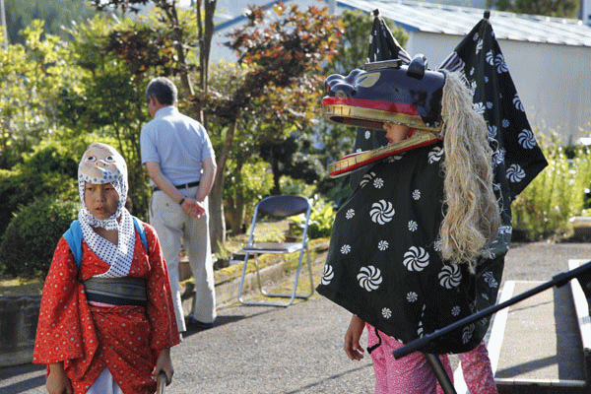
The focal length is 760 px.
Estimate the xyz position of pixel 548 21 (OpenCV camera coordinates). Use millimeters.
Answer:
(7721, -5373, 23359)

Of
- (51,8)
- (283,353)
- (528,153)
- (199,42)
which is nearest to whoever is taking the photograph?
(528,153)

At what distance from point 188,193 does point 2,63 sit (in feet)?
19.5

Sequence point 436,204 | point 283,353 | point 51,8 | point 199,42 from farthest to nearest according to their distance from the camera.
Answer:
point 51,8 → point 199,42 → point 283,353 → point 436,204

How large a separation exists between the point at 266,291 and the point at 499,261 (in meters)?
5.29

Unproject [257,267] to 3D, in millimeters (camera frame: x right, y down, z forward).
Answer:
(-378, 702, 7617)

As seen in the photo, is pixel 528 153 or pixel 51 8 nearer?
pixel 528 153

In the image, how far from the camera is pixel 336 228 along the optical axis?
9.39 ft

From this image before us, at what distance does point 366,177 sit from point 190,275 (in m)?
4.75

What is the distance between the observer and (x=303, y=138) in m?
13.8

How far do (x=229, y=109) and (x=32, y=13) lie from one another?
1358 centimetres

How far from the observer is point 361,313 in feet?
9.11

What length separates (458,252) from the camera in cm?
258

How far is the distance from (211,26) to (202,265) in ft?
10.1

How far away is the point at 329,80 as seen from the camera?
279 cm

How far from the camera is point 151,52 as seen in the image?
7.64m

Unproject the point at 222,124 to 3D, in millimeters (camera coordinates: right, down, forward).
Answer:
(-753, -743, 7848)

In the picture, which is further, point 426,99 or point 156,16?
point 156,16

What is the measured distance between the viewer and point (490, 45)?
324cm

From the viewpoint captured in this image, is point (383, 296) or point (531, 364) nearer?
point (383, 296)

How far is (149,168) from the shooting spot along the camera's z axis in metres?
6.07

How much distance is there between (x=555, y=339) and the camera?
202 inches

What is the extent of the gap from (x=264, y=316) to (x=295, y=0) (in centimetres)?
1313
